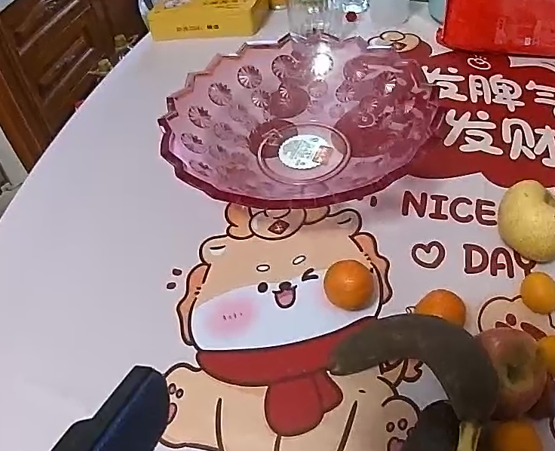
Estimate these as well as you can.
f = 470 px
Seen from the camera, which is farther off, the spot at pixel <62, 421> or the spot at pixel <227, 250>?
spot at pixel <227, 250>
what is distance of the spot at pixel <176, 46> to the camera
Measure in cm. Roughly is fine. Just the number.
69
Could you estimate how far the spot at pixel <311, 76> is from the camera, in cm? Roughly is fine. Just the number.
53
Find the depth of the spot at pixel <374, 95>. Measure in cm. Roughly is fine. Just the number.
49
